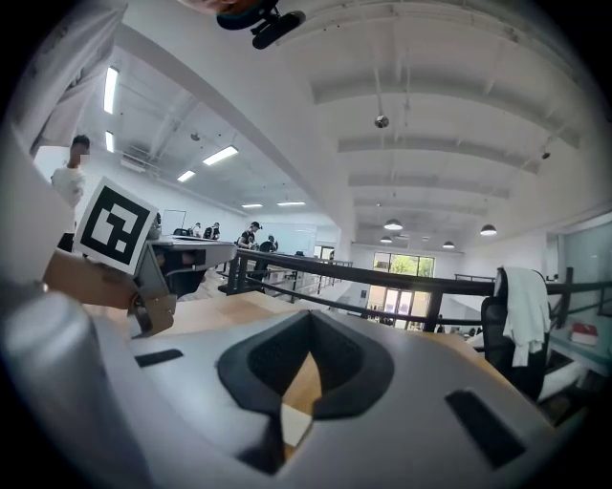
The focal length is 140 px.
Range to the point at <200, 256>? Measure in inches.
5.1 inches
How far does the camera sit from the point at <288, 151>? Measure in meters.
1.657 meters
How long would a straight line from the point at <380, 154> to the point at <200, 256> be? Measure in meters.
3.836 meters
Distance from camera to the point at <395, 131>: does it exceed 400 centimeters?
nope
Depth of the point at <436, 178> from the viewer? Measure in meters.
3.035 meters
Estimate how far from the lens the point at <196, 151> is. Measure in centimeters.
320.7 centimeters
